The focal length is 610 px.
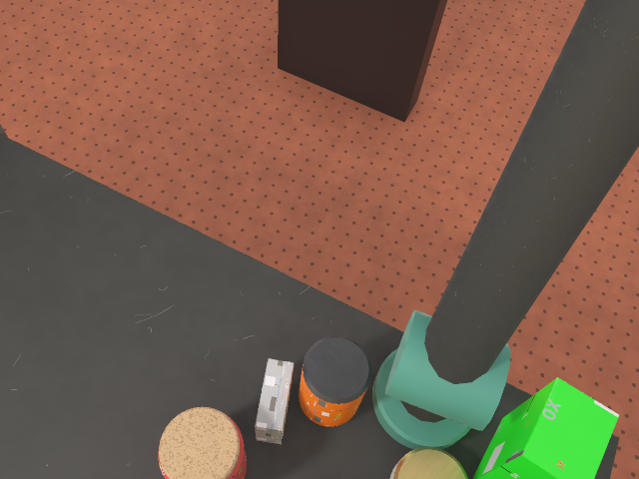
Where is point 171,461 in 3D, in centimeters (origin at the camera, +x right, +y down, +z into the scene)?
(-14.2, 21.2, 57.9)

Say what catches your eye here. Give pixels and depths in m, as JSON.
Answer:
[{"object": "jar", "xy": [202, 446], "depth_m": 0.588}, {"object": "can", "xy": [333, 380], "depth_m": 0.633}, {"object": "box", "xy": [274, 401], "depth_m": 0.657}]

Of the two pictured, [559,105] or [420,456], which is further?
[420,456]

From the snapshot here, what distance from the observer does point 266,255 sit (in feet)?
5.334

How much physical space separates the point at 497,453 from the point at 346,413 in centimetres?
16.6

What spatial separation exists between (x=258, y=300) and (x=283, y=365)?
0.443 feet

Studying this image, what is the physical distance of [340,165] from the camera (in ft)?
5.891

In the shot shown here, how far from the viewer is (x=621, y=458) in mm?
1423

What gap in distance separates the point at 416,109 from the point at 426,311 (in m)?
0.698

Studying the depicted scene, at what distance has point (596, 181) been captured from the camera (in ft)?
1.331

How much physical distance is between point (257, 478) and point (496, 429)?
29.0 cm

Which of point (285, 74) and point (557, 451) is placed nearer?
point (557, 451)

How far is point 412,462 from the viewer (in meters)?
0.670

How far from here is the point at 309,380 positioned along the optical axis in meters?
0.632

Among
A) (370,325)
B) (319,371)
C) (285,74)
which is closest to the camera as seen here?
(319,371)

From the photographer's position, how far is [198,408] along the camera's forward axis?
0.606 meters

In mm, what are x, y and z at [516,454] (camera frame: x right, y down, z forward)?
(186, 203, 572)

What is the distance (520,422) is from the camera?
24.92 inches
